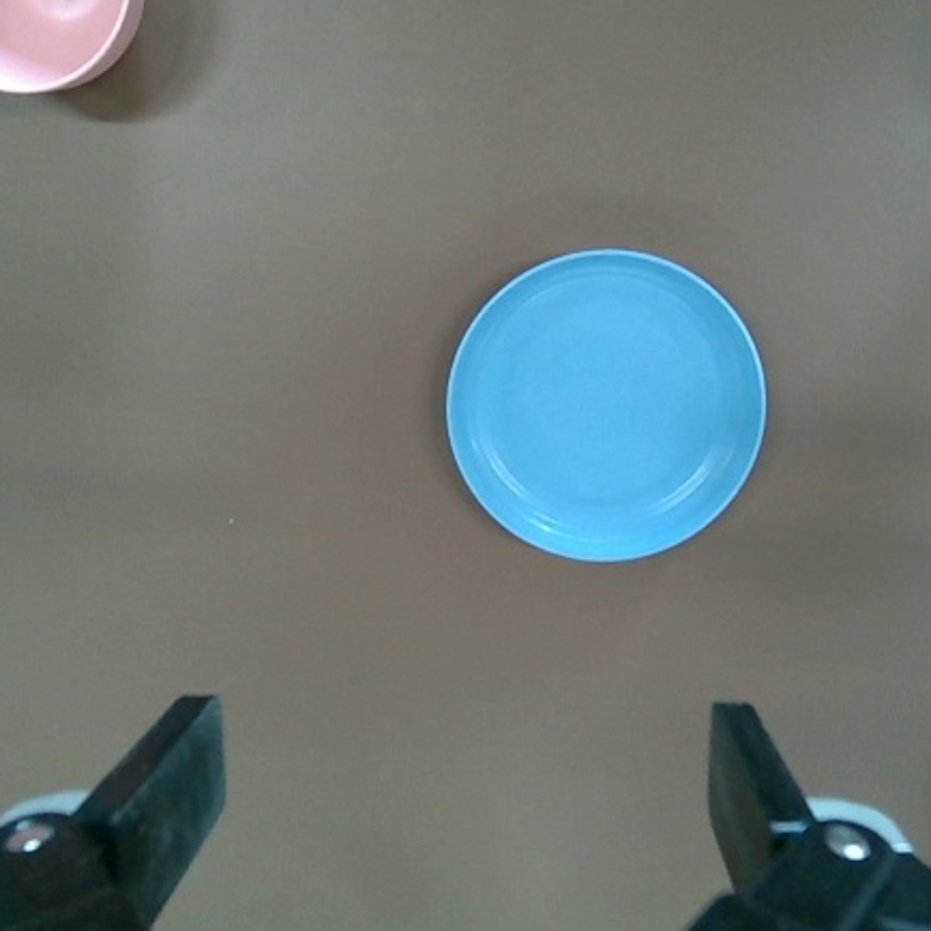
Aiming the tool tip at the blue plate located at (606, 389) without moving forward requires 0.064 metres to the right and 0.036 metres up.
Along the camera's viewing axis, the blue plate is 0.536 metres out.
